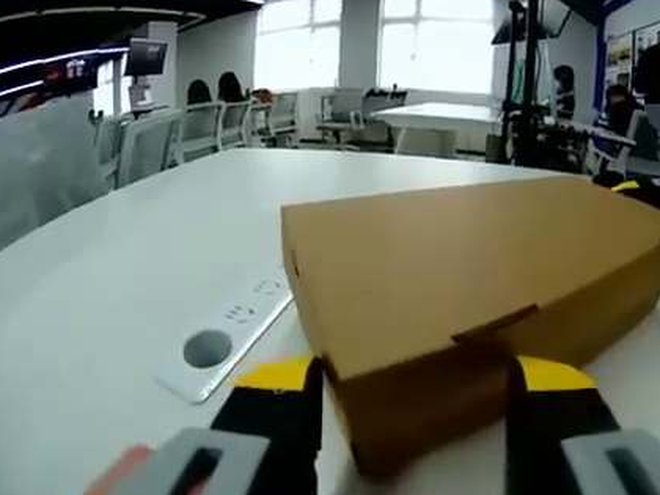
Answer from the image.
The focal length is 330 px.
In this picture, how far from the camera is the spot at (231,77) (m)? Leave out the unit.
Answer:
3.20
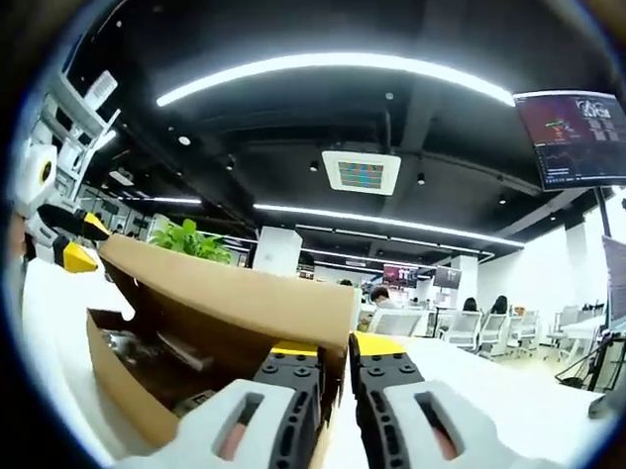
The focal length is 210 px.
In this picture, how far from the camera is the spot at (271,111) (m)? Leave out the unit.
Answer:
2.05
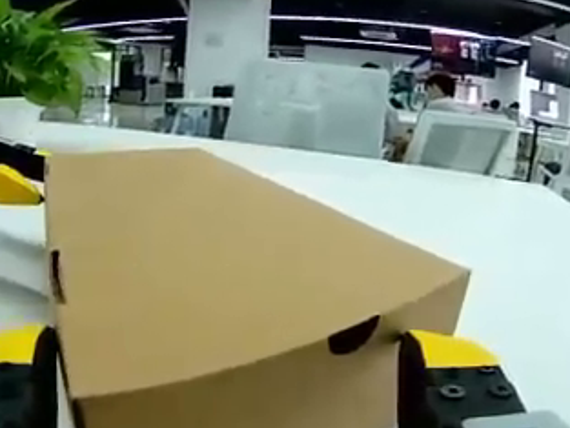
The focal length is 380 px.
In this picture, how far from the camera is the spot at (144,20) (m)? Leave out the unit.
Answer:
4.45
